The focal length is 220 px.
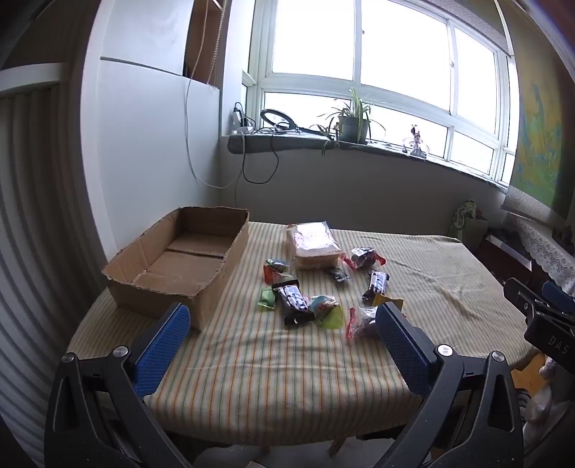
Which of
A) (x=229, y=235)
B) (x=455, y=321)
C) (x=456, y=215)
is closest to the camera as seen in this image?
(x=455, y=321)

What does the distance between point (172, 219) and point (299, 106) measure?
135.9 centimetres

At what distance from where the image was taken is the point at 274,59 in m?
1.199

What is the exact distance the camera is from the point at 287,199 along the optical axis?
0.889 metres

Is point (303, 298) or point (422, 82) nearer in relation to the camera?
point (303, 298)

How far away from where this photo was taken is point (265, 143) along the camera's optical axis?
801mm

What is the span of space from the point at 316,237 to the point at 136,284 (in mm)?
327

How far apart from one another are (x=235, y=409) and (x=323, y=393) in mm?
89

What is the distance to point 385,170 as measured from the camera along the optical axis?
0.807 m

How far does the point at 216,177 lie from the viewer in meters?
0.834

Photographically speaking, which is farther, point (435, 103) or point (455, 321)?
point (435, 103)

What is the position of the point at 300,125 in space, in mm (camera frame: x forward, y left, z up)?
(1427, -128, 814)

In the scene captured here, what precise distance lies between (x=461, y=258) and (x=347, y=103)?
1.376m

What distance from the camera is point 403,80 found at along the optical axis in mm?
1186

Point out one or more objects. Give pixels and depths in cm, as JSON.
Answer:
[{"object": "cardboard box", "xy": [187, 259], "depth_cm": 37.8}, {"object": "scattered snacks", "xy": [298, 298], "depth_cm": 28.8}]

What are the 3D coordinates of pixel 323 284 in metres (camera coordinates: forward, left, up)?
(0.351, -0.065, -0.072)

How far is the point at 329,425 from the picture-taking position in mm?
166

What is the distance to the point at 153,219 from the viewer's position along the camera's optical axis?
45.1cm
